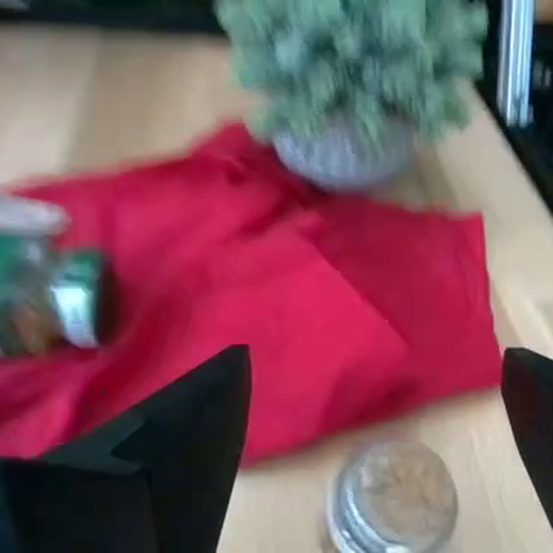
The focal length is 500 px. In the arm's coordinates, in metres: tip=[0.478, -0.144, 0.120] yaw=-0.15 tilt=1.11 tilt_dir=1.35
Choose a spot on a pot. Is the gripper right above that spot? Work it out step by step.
Pot: at (392, 495)
Going straight down, the gripper lands at: (305, 531)
Offset right in the picture: about 0.019 m
Offset up in the picture: about -0.007 m, after correcting for the viewing angle (in raw pixels, the point is above the landing spot)
Picture right, in the arm's axes = (cos(yaw), sin(yaw)) = (cos(-0.15), sin(-0.15)) = (0.989, -0.149)
Picture up, in the arm's axes = (-sin(yaw), cos(yaw)) = (0.149, 0.989)
Move = offset right * picture right + offset up * picture up = 0.019 * (0.989, -0.149) + (-0.007) * (0.149, 0.989) = (0.018, -0.010) m
Goal = tip + move = (0.478, -0.144) + (0.018, -0.010) = (0.496, -0.154) m
Length of the move = sqrt(0.018^2 + (-0.010)^2) = 0.021 m
Lined up (within 0.02 m)? 0.021 >= 0.02, so no
